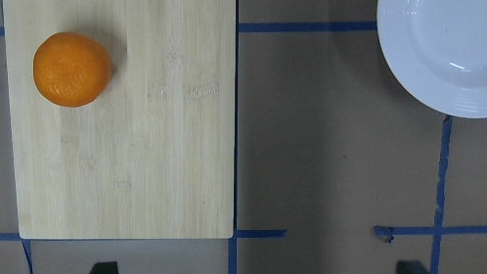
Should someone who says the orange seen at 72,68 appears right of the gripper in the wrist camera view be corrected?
yes
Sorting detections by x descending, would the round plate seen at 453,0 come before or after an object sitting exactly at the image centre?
before
